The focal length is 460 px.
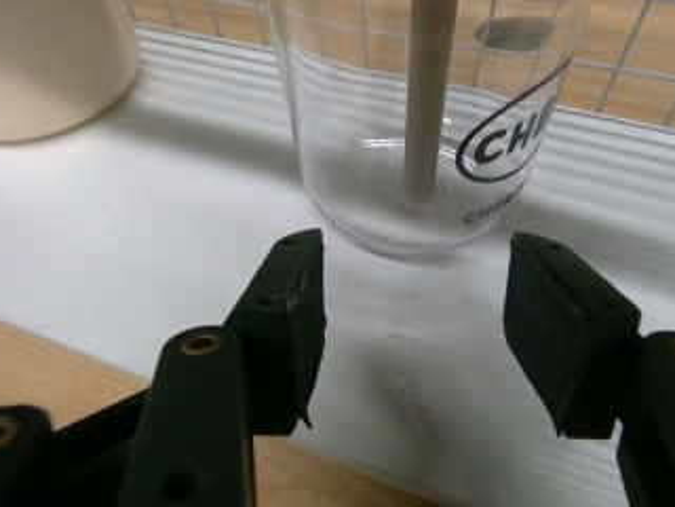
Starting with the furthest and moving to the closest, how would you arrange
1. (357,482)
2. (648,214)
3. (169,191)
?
1. (169,191)
2. (648,214)
3. (357,482)

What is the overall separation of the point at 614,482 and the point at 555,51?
0.317 feet

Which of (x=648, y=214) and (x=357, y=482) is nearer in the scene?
(x=357, y=482)

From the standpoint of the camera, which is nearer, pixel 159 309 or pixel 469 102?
pixel 469 102

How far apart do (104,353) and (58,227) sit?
2.17 inches

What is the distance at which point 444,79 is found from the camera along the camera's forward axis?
0.08 meters

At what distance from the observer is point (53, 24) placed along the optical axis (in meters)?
0.16

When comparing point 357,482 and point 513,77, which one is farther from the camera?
point 357,482

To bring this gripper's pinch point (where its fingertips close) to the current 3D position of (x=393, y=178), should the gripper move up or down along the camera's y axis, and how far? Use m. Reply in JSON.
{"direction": "up", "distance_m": 0.027}

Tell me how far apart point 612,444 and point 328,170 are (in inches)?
3.86

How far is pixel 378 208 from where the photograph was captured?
0.12 meters

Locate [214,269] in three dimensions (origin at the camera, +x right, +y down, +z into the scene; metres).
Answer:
(-0.038, 0.005, 0.147)

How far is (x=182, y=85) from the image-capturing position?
20.3 cm

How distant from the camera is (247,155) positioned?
0.572ft

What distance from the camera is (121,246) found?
0.510 ft

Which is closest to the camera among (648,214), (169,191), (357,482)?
(357,482)

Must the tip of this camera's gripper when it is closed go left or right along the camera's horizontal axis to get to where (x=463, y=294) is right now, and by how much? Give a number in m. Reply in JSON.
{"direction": "right", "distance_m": 0.018}

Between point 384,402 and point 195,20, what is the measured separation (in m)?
0.24

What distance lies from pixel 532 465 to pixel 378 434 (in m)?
0.04

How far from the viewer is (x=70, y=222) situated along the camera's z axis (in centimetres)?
16.3

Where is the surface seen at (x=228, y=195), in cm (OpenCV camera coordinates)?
(-3.7, -2.0, 16.4)

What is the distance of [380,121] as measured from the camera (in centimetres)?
9.7

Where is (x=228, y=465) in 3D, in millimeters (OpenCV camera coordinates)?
(-12, 23, 50)

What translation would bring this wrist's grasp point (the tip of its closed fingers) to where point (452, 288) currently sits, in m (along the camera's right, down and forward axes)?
(0.015, 0.002, 0.023)

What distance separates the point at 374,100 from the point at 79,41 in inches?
5.31

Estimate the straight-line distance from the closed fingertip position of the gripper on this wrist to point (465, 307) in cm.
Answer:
2.7

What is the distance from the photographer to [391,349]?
0.411 feet
